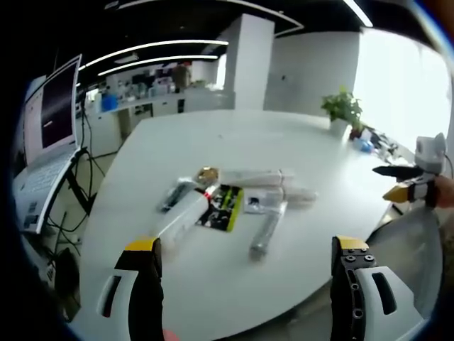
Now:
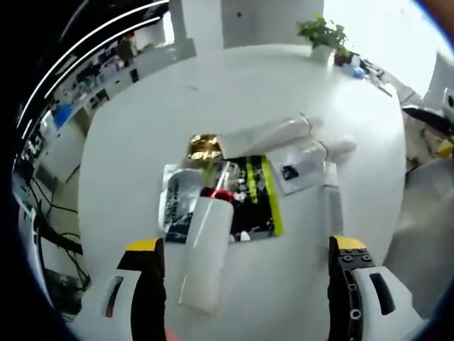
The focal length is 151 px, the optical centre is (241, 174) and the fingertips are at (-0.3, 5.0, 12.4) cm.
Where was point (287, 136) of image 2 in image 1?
[264, 182]
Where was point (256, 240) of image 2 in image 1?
[213, 228]
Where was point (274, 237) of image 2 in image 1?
[225, 231]
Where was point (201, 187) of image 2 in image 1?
[195, 188]
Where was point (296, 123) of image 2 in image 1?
[273, 175]
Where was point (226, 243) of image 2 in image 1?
[194, 221]
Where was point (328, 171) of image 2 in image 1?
[279, 205]
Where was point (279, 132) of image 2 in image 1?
[259, 178]
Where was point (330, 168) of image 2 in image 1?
[281, 204]
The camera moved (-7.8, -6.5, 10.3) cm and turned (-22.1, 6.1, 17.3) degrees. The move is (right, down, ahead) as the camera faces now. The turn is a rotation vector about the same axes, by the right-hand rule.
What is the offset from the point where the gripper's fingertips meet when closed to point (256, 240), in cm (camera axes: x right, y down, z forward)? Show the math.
In image 1: (213, 228)
Lens distortion: small
Without the rotation = (213, 228) rotated by (22.1, -6.1, -17.3) degrees = (207, 177)
Shift in y = 177 - 240 = -63 px
Pixels from centre = 177 - 174 = 3 px
Depth = (focal length * move down - pixels from centre * move ahead) / shift = (151 * (-6.5) - 3 * 10.3) / (-63) = (-981.5 - 30.9) / (-63) = -1012.4 / (-63) = 16.1 cm
Right of the camera ~ 1.7 cm
Down from the camera ~ 7.5 cm
Offset = (right, down, depth) - fingertips = (1.7, 7.5, 16.1) - (-0.3, 5.0, 12.4) = (2.0, 2.5, 3.7) cm
Between the fingers? no
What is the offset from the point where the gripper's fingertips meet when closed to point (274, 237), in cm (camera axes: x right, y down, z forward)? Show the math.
In image 1: (225, 231)
Lens distortion: small
Without the rotation = (225, 231) rotated by (22.1, -6.1, -17.3) degrees = (219, 176)
Shift in y = 176 - 237 = -61 px
Pixels from centre = 176 - 174 = 2 px
Depth = (focal length * move down - pixels from centre * move ahead) / shift = (151 * (-6.5) - 2 * 10.3) / (-61) = (-981.5 - 20.6) / (-61) = -1002.1 / (-61) = 16.4 cm
Right of the camera ~ 4.0 cm
Down from the camera ~ 7.4 cm
Offset = (right, down, depth) - fingertips = (4.0, 7.4, 16.4) - (-0.3, 5.0, 12.4) = (4.3, 2.4, 4.0) cm
Between the fingers? no
